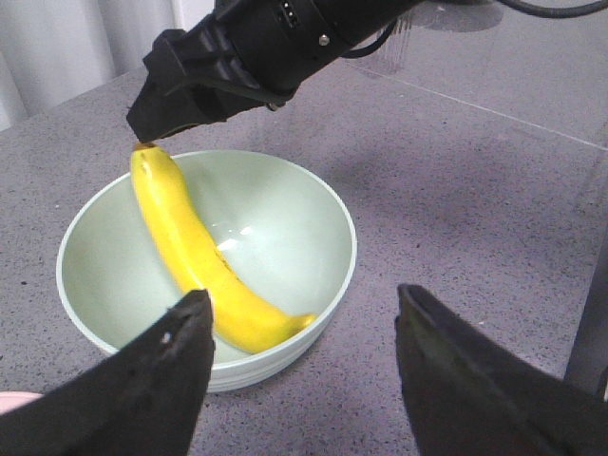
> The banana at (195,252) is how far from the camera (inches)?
13.5
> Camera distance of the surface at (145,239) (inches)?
14.8
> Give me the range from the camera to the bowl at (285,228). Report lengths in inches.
15.5
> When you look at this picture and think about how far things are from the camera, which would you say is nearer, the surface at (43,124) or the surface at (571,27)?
surface at (43,124)
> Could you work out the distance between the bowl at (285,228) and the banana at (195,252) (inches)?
3.2
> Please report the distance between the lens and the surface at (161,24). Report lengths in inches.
27.9
